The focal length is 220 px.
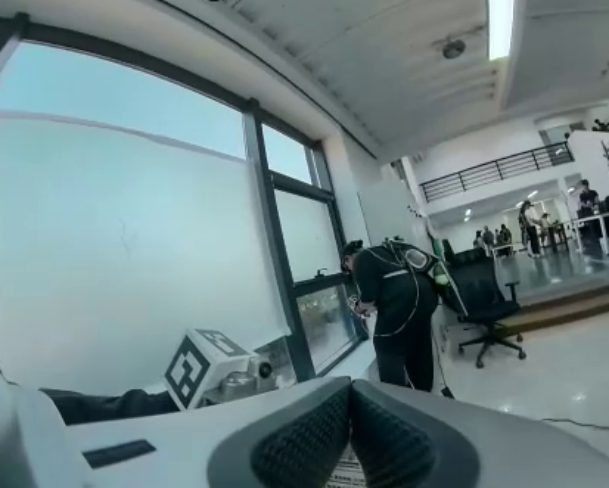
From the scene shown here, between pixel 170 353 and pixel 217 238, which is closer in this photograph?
pixel 170 353

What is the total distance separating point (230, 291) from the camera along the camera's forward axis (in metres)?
1.224

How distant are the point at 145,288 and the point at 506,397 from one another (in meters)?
2.137

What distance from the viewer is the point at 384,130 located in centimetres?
283.6

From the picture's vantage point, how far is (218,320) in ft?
3.639

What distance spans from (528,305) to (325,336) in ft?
7.519

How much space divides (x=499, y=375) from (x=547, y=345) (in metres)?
0.630

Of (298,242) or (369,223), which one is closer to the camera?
(298,242)

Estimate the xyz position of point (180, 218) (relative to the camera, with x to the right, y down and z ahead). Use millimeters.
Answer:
(-634, -136, 1120)

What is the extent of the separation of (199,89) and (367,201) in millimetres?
1635

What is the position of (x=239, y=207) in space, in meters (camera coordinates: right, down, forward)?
(-0.414, -0.236, 1.445)

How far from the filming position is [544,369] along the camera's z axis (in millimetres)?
865

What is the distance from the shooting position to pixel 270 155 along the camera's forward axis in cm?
189.6

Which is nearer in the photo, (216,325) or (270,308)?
(216,325)

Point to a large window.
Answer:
(108, 233)

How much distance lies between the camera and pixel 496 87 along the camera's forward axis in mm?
1840

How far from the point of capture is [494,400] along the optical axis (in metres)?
0.894

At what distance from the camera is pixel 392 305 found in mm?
1081
